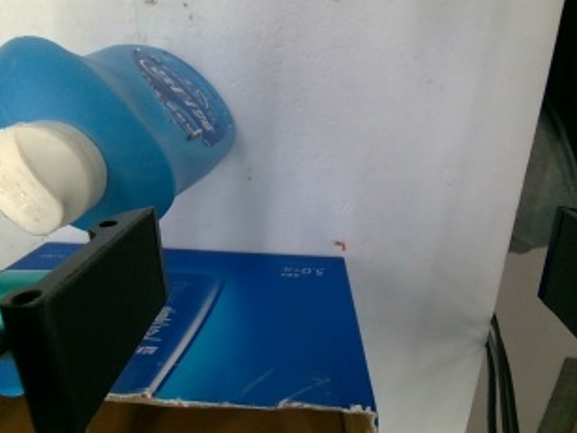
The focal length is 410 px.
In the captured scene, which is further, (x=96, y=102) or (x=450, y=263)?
(x=450, y=263)

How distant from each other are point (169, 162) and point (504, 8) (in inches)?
10.26

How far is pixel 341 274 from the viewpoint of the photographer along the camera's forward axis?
0.31m

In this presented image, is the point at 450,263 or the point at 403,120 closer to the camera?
the point at 403,120

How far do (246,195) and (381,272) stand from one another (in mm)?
132

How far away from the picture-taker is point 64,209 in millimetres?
122

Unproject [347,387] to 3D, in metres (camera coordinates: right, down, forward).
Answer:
(0.030, 0.085, 0.202)

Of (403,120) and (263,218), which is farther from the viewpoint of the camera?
(263,218)

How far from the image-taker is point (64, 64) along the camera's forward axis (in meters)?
0.15

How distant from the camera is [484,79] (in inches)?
11.47

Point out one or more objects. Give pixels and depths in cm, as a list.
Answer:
- bottle [100,130]: 14.3 cm

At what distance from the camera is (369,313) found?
0.36 m

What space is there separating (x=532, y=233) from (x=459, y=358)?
0.16m

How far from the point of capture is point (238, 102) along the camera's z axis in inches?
11.92

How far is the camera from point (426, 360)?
1.242 feet

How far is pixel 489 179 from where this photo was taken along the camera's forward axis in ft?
1.04

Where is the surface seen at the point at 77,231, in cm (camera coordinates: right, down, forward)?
(-17.0, 1.2, 34.0)

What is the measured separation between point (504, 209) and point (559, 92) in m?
0.15
